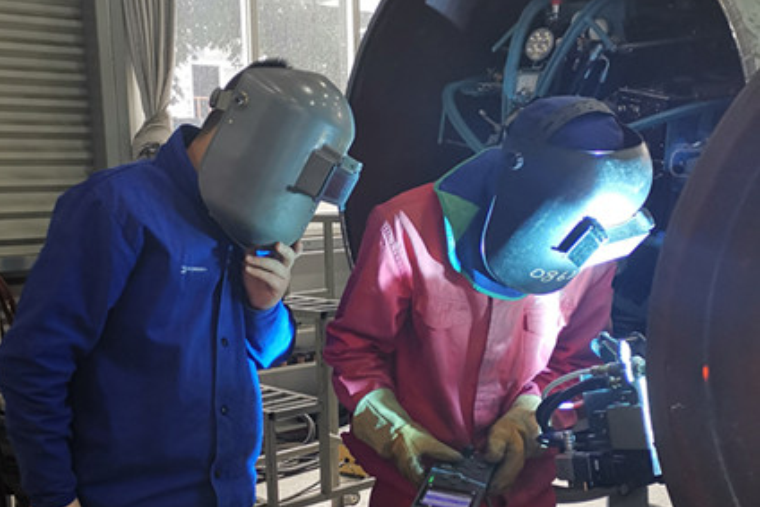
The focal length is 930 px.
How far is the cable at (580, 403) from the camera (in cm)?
152.0
